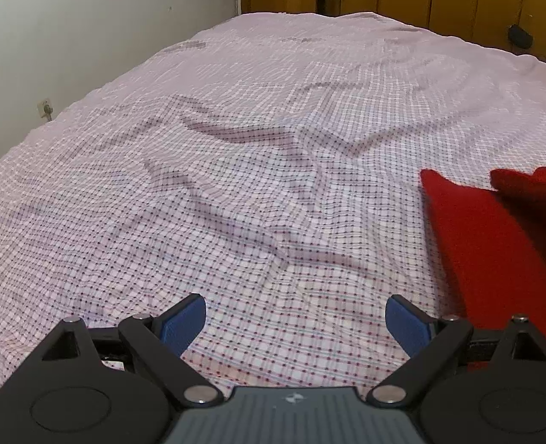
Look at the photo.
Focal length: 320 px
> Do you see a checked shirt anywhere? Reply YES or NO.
NO
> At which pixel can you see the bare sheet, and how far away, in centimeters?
(254, 170), 33.4 cm
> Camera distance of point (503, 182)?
25.2 cm
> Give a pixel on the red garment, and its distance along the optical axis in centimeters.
(498, 255), 20.7 cm
